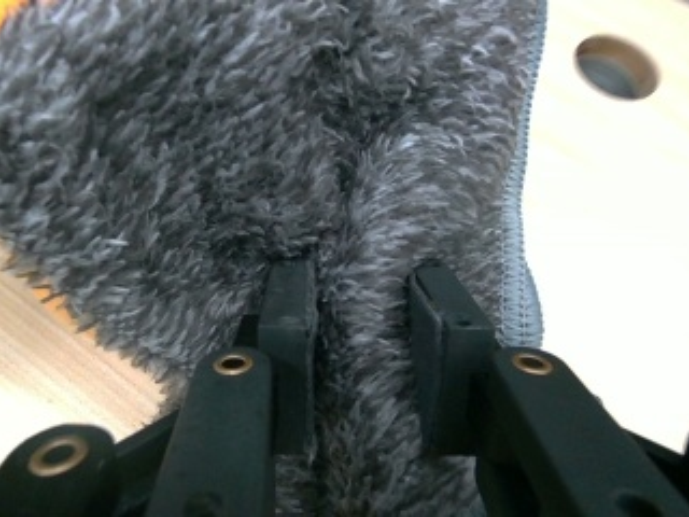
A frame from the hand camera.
Q: What distance is the point at [192, 268] from the camera at?
1: 18.2 centimeters 2: 9.1 centimeters
A: 2: 9.1 centimeters
Q: Find the depth of the point at [597, 285].
1: 7.6 centimeters 2: 13.0 centimeters 3: 22.5 centimeters
A: 3: 22.5 centimeters
Q: What's the distance from my viewpoint to the grey cloth at [216, 141]?
1: 16.5 centimeters 2: 4.4 centimeters 3: 2.3 centimeters 4: 8.5 centimeters
A: 4: 8.5 centimeters
